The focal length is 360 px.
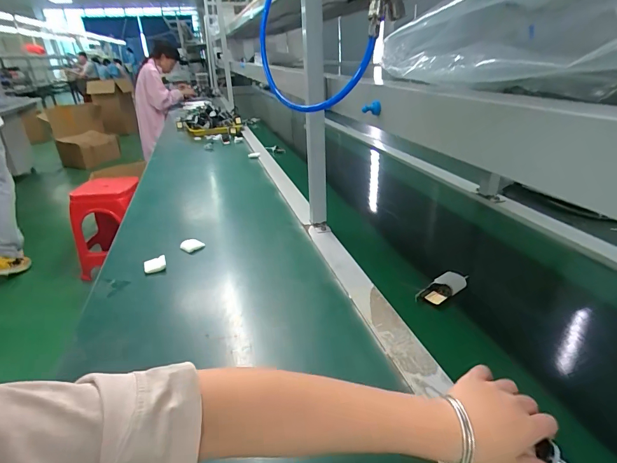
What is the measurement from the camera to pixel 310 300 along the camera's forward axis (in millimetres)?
546

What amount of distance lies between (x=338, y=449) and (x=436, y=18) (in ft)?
1.271

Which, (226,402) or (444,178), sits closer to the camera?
(226,402)

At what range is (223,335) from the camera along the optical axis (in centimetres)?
48.3

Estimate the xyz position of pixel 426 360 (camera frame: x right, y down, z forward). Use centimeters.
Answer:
(14.2, 15.6, 43.4)

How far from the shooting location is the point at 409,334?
1.548 ft

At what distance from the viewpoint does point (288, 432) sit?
0.285 metres

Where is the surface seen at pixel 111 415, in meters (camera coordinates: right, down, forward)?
(-0.121, 0.113, 0.220)

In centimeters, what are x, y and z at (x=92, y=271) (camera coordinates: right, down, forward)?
(-117.3, 21.9, 195.3)

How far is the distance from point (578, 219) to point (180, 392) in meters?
0.819

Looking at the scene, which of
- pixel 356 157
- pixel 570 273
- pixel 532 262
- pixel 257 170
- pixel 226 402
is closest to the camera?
pixel 226 402

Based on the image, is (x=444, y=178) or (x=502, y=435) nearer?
(x=502, y=435)

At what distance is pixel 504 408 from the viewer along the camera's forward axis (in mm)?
316

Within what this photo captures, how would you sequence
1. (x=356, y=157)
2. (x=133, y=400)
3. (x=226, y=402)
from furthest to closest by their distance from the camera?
(x=356, y=157), (x=226, y=402), (x=133, y=400)

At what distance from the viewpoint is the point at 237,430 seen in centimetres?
28.0

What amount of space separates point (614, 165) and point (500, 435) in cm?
47.5

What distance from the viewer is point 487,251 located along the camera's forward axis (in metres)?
0.983

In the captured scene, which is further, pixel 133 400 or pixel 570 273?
pixel 570 273

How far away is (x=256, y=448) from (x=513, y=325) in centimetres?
96.7

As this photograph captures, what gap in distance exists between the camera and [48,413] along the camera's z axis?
0.675 ft

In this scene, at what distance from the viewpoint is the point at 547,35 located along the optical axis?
333 mm

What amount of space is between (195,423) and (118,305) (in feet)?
1.256

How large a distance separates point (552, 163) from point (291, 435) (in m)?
0.564
